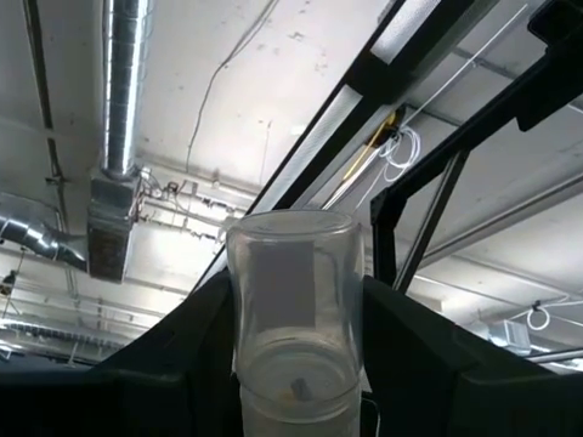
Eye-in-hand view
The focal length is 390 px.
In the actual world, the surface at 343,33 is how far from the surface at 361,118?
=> about 0.71 m
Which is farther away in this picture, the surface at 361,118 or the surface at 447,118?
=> the surface at 447,118
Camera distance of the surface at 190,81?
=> about 2.02 m
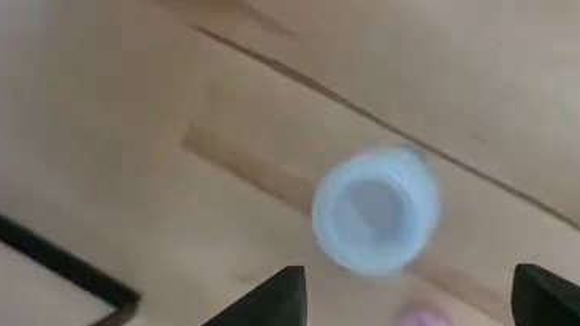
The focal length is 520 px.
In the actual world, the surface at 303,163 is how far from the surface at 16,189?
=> about 0.13 m
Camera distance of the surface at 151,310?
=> about 0.22 m
